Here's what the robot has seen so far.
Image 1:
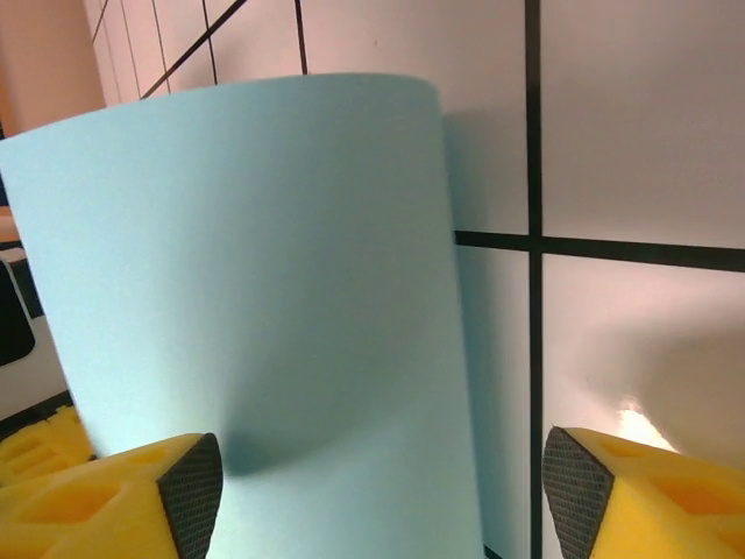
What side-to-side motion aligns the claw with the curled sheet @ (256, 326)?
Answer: Left 2.3 cm.
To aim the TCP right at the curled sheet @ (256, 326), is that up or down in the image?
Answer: Up.
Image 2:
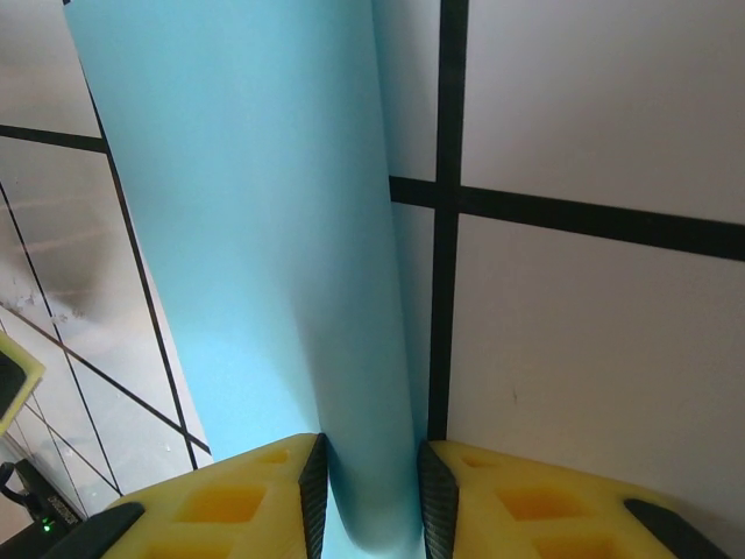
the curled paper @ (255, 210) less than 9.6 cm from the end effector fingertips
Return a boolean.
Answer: True
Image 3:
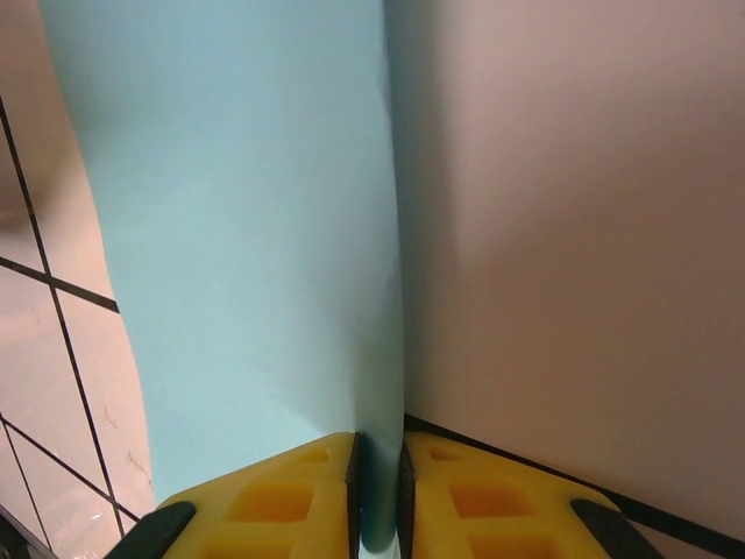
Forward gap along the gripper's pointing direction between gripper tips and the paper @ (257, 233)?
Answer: 1.4 cm.
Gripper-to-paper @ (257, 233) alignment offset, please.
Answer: Left 2.4 cm; up 4.2 cm.
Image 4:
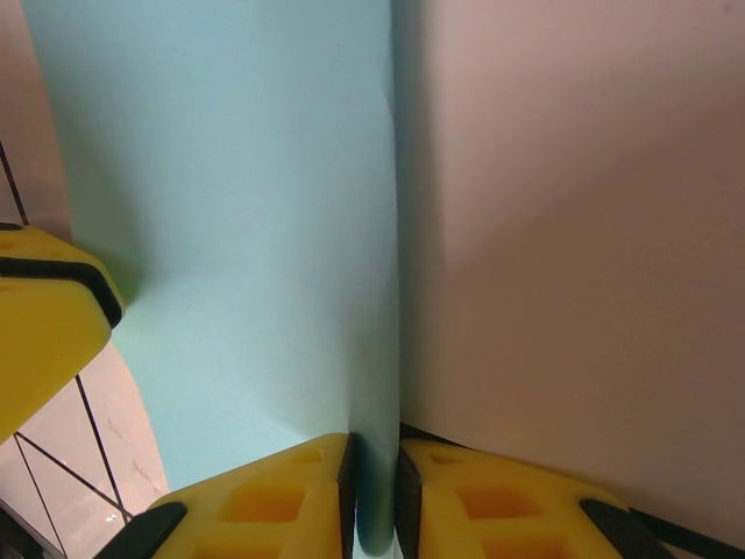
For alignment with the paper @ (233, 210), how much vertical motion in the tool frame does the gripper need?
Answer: Up 4.6 cm.
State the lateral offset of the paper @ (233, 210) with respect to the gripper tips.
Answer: Left 2.9 cm.
